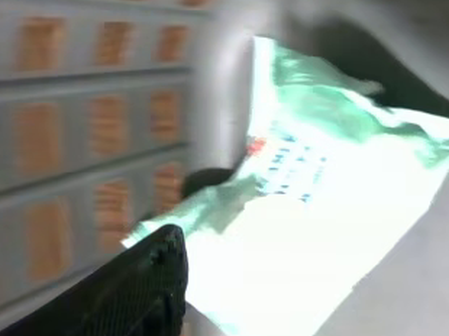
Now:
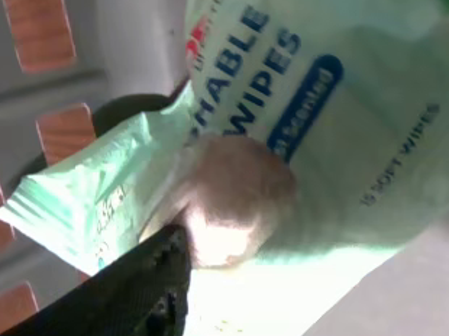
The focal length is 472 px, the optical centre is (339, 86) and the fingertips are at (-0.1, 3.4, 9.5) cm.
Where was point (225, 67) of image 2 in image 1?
[276, 161]
